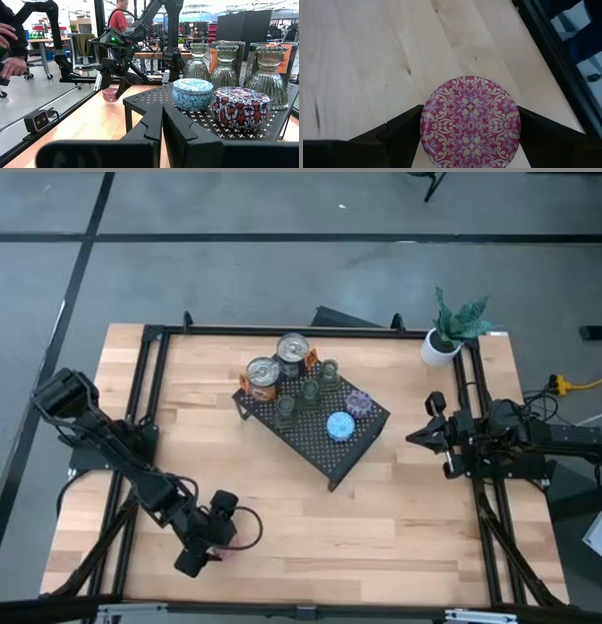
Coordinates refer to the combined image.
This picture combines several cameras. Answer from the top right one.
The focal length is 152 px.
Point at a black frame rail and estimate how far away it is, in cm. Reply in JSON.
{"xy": [557, 60], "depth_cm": 16.1}
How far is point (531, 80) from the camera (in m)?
0.157
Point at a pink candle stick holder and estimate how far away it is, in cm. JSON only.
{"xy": [470, 122], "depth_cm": 8.8}
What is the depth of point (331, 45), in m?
0.140
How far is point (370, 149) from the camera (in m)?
0.049
